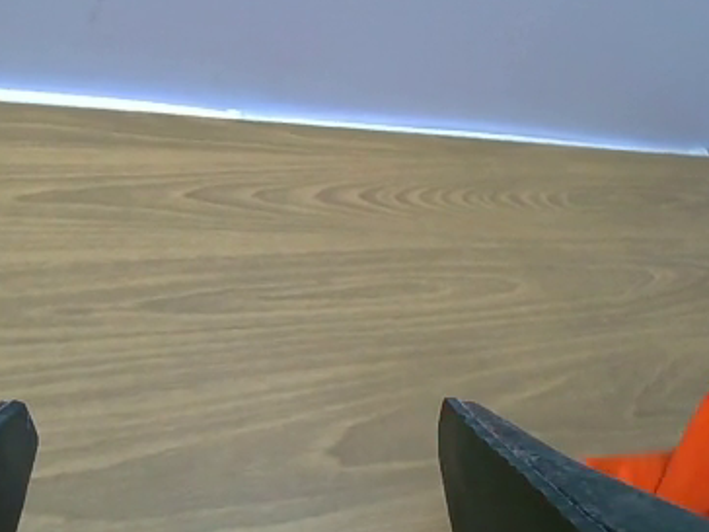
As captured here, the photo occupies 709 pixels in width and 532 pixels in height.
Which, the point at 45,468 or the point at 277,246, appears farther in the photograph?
the point at 277,246

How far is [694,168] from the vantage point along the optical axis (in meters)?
0.775

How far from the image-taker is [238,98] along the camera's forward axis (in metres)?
0.510

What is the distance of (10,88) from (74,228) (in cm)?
10.2

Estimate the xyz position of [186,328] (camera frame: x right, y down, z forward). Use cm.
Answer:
(-8.9, 3.3, 39.6)

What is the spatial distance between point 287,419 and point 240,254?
106 mm

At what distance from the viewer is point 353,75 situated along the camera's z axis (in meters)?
0.534

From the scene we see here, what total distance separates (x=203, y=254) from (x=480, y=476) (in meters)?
0.327

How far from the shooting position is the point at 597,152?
706mm

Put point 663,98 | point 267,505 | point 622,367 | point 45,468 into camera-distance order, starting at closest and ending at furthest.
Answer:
point 45,468, point 267,505, point 622,367, point 663,98

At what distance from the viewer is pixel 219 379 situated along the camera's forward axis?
0.389 meters

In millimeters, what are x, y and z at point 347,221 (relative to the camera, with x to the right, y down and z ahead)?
(-6, -28, 504)

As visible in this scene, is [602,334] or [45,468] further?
[602,334]

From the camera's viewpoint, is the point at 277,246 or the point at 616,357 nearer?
the point at 277,246

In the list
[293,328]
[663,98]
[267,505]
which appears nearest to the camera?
[267,505]

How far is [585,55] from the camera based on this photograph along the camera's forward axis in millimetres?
605

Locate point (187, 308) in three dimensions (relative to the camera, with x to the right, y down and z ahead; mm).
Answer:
(-90, 23, 405)

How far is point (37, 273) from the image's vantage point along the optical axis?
0.372 m

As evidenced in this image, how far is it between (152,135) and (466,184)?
24.1cm

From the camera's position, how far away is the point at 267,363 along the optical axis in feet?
1.342

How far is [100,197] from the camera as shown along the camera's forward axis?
0.419 meters

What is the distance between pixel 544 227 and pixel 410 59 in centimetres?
16.6

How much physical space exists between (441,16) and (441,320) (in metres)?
0.197
